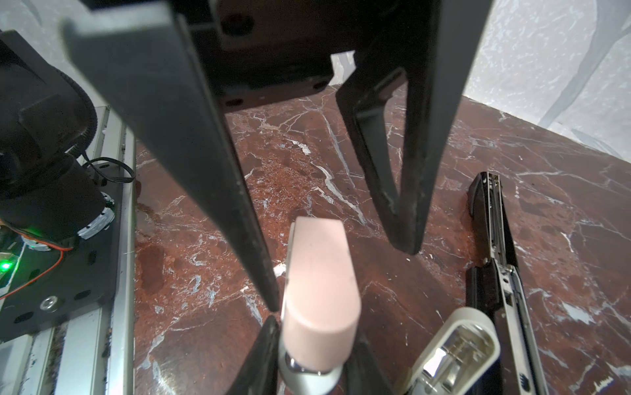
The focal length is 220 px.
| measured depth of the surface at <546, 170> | 344mm. |
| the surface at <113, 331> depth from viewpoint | 172mm. |
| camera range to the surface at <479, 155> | 365mm. |
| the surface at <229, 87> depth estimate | 87mm. |
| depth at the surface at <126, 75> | 39mm. |
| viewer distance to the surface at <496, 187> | 265mm. |
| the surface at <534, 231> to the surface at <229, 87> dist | 348mm. |
